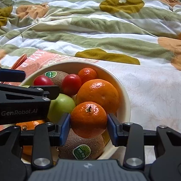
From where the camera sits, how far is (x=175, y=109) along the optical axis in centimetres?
23.6

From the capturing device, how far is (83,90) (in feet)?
0.704

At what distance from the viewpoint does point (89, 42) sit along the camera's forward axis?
664 millimetres

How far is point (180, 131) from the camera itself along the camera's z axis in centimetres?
21.2

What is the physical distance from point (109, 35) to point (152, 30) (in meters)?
0.206

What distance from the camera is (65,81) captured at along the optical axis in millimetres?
230

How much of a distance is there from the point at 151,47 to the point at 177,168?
0.578 meters

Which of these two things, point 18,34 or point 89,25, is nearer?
point 89,25

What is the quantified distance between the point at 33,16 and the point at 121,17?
52.7cm

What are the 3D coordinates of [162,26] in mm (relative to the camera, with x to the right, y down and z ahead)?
(330, -287, 620)

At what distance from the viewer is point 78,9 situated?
2.647 ft

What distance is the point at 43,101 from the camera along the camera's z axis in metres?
0.129

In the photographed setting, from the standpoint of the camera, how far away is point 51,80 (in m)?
0.244

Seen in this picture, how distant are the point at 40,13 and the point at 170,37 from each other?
2.431ft

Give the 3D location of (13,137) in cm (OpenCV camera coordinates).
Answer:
(-4.3, 2.7, 7.8)

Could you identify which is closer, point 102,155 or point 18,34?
point 102,155

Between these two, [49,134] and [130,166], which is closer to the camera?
[130,166]
